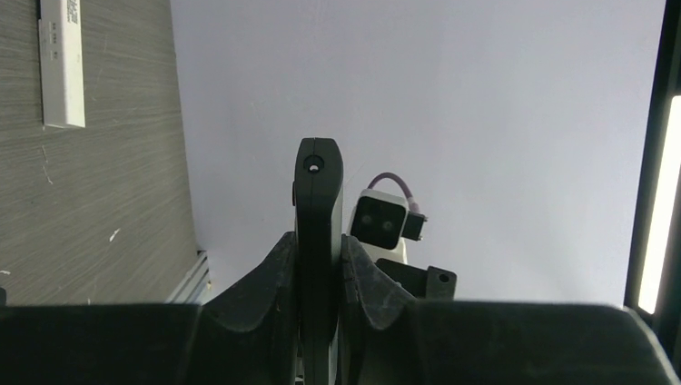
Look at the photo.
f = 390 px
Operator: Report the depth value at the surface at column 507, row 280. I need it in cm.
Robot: 87.1 centimetres
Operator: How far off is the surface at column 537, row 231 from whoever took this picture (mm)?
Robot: 849 millimetres
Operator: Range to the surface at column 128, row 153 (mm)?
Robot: 523 millimetres
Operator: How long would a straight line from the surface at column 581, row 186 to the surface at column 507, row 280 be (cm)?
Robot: 24.9 centimetres
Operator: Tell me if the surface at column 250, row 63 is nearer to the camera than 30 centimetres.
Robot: nope
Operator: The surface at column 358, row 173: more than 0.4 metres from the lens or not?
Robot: yep
